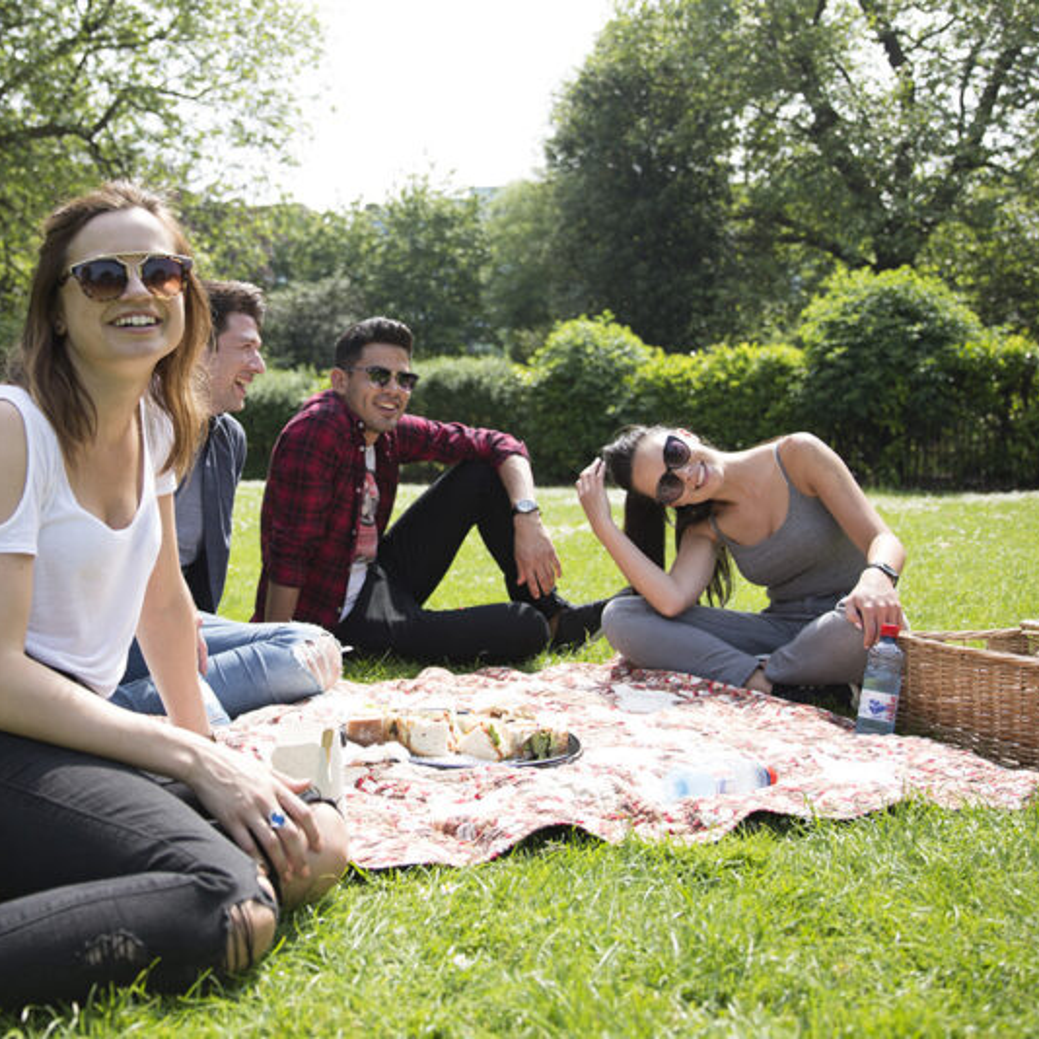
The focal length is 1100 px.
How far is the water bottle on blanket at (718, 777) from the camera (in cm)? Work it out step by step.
Endpoints: (662, 784), (773, 771)
Real span ~ 34.7 cm
Span in pixels = sqrt((773 - 662)**2 + (784 - 771)**2) = 112 px
Distance = focal length * real span / span in pixels = 1100 * 34.7 / 112 = 340.8 cm
